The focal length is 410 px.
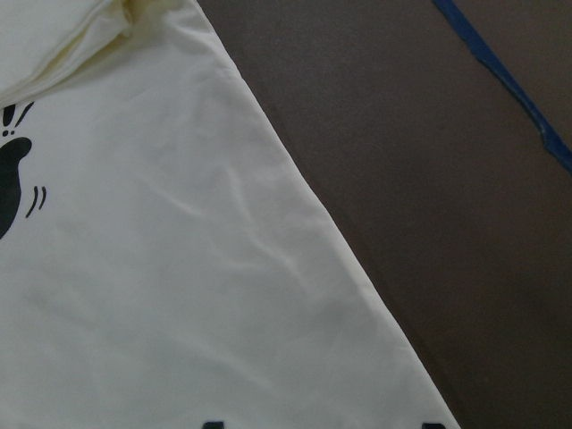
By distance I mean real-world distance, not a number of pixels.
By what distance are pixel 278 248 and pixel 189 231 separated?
0.172 ft

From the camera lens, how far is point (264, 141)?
0.782 feet

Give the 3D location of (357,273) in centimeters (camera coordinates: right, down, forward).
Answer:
(3.4, 2.9, 20.0)

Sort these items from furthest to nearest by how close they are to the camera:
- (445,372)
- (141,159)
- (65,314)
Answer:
(141,159) → (65,314) → (445,372)

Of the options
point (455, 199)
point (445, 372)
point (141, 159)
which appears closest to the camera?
point (445, 372)

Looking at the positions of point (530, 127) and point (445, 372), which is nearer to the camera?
point (445, 372)

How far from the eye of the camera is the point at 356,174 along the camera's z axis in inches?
8.77

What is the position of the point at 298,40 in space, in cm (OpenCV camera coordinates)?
(0.7, -10.9, 26.0)

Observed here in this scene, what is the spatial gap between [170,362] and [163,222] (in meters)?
0.08

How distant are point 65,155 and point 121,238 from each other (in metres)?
0.08

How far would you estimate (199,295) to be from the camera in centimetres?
21.6

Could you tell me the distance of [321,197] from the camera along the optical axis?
223 mm

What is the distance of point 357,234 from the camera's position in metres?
0.21

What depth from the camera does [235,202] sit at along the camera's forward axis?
230 mm

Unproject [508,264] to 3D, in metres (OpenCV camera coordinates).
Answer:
(0.103, 0.024, 0.193)

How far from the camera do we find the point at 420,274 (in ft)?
0.65

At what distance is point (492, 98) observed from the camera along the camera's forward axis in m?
0.22

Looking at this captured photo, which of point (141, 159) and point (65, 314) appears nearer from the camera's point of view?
point (65, 314)

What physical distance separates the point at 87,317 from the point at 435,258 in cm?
18.6

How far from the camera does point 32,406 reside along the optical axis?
215 mm

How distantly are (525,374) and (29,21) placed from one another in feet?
1.29

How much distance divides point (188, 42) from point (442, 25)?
0.16 metres

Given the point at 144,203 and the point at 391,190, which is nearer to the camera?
the point at 391,190
